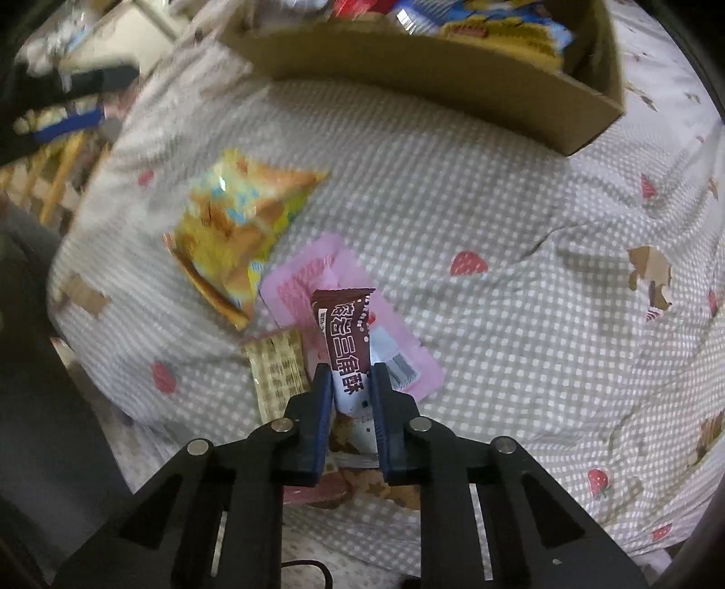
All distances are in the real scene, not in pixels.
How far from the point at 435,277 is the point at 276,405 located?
0.108 metres

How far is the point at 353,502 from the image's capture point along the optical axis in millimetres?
120

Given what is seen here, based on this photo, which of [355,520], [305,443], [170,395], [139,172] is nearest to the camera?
[305,443]

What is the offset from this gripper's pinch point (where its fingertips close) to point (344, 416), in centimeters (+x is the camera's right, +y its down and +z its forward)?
(-0.4, 1.1, -2.2)

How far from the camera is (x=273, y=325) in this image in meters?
0.155

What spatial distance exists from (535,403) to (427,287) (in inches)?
3.50

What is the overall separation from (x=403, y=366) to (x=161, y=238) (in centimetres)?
21.1

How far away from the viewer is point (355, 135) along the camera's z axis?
6.58 inches

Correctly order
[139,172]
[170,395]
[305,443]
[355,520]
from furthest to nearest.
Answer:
[139,172] → [170,395] → [355,520] → [305,443]

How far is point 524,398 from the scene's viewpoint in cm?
12.1

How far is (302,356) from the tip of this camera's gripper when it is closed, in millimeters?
31

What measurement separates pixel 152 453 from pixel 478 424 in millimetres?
240

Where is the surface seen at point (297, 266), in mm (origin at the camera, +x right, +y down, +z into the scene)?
(-32, -20, 161)

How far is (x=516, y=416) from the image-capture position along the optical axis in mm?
117

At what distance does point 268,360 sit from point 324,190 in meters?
0.108

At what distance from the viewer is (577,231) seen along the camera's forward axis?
0.128 meters

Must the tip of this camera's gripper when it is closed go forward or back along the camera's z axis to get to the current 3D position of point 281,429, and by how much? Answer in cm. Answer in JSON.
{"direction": "back", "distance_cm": 5.6}

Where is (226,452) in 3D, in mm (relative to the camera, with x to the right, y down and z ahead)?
(-36, 43, 66)

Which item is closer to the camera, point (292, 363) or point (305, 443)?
point (305, 443)

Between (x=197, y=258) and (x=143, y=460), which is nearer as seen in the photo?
(x=197, y=258)

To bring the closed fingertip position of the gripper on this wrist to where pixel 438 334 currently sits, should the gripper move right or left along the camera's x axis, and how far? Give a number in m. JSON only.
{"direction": "right", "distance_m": 0.044}

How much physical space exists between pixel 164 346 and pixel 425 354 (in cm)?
16.6

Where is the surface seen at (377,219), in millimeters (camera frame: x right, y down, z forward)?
(15, -47, 157)

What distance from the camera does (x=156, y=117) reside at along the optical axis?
0.788 ft

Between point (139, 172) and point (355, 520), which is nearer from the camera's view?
point (355, 520)

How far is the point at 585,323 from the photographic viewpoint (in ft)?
0.391

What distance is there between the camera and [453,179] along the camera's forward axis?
150 mm
